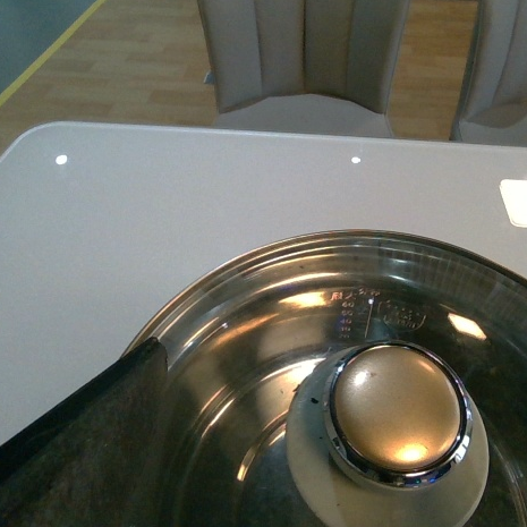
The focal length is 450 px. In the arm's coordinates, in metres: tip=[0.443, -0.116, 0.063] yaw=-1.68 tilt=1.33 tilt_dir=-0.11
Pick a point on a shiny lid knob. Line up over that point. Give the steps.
Shiny lid knob: at (400, 413)
Going straight down, the gripper lands at: (334, 430)
Error right in the image: about 0.019 m
Error up in the image: about 0.005 m
Image right, in the arm's axes = (cos(yaw), sin(yaw)) = (cos(-1.68), sin(-1.68)) = (-0.109, -0.994)
Image up, in the arm's axes = (-sin(yaw), cos(yaw)) = (0.994, -0.109)
Move = error right * image right + error up * image up = 0.019 * (-0.109, -0.994) + 0.005 * (0.994, -0.109) = (0.003, -0.019) m
New position = tip + move = (0.443, -0.116) + (0.003, -0.019) = (0.446, -0.135) m
Distance to move = sqrt(0.003^2 + (-0.019)^2) = 0.019 m
Lined up already (within 0.02 m)? 0.019 < 0.02, so yes
